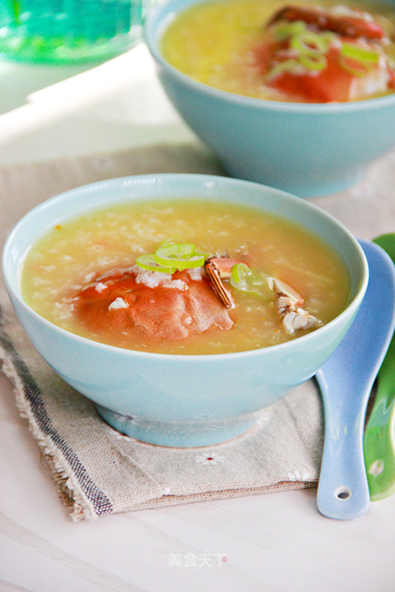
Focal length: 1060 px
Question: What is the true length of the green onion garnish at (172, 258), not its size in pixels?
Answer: around 2.5 centimeters

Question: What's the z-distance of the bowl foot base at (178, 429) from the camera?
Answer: around 36.8 centimeters

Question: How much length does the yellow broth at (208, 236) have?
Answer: around 12.0 centimeters

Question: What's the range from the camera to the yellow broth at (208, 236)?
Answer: around 41.0 centimeters

